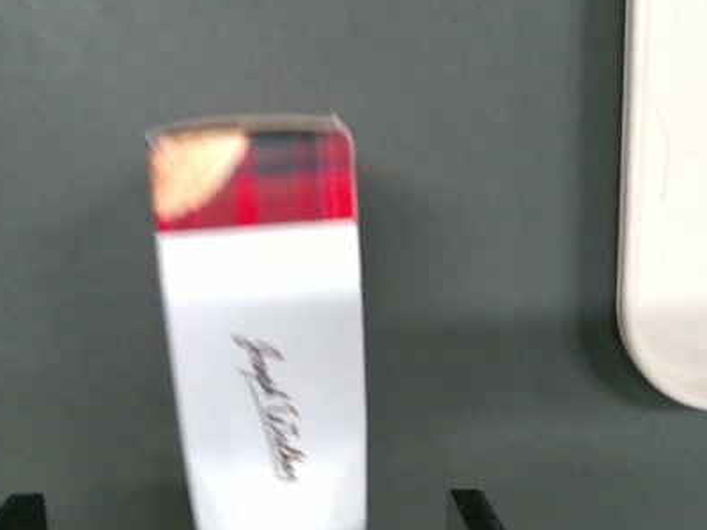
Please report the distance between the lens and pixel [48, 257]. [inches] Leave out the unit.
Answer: 8.2
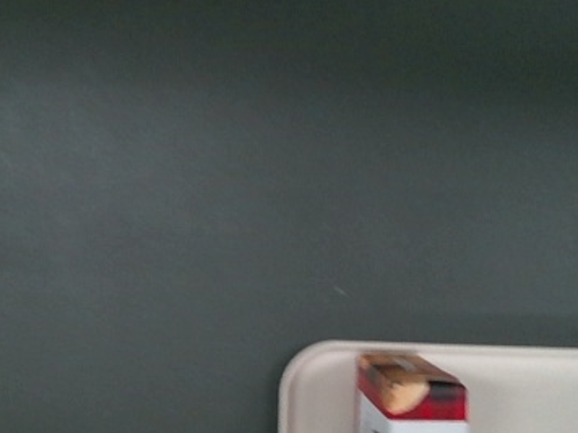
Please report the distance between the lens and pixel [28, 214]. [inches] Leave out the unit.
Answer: 15.5
